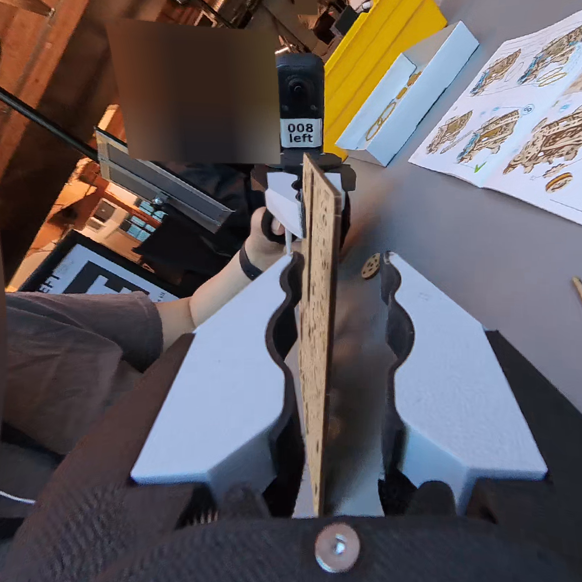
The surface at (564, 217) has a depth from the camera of 16.7 centimeters.
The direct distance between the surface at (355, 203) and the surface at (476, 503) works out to 42.7 centimeters.
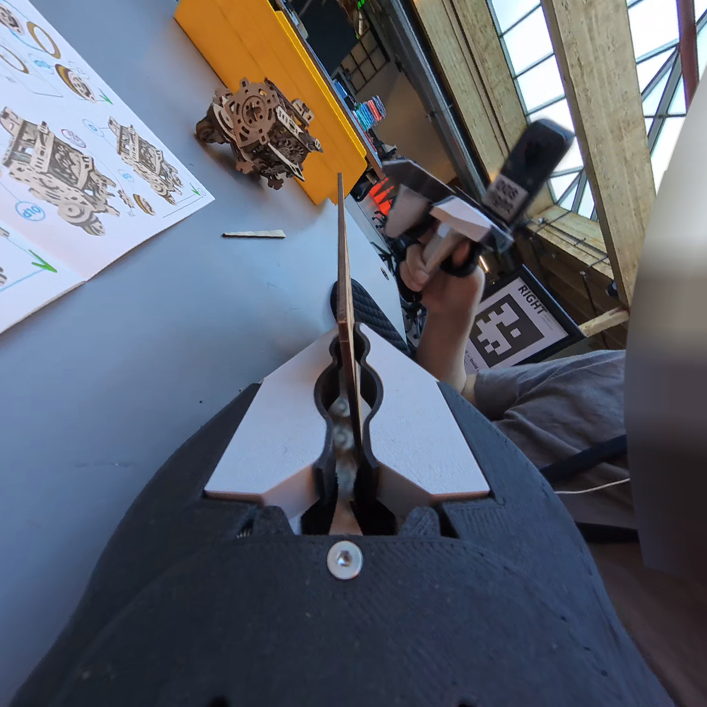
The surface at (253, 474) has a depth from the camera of 6.8 centimeters.
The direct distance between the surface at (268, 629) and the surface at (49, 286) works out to 13.8 centimeters.
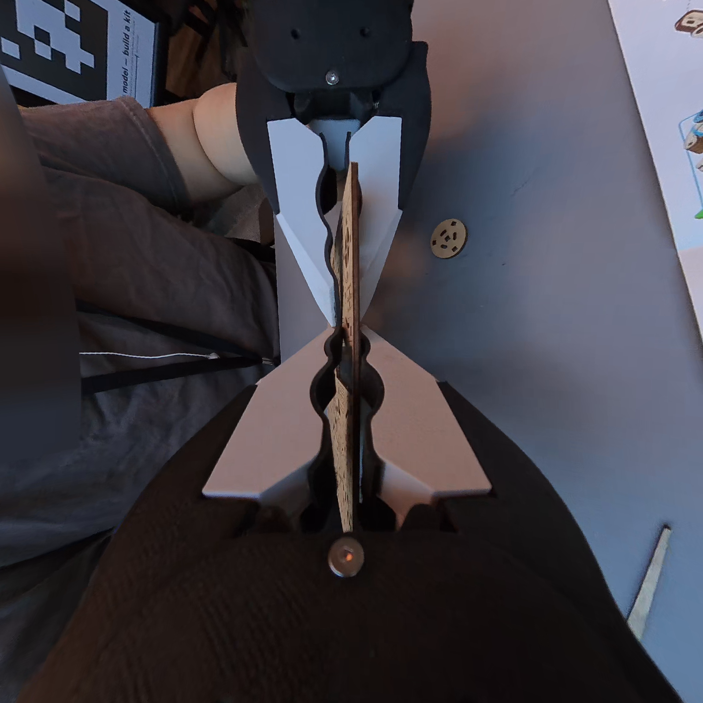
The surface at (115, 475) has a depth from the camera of 27.3 centimeters.
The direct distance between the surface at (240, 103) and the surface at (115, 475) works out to 31.5 centimeters.
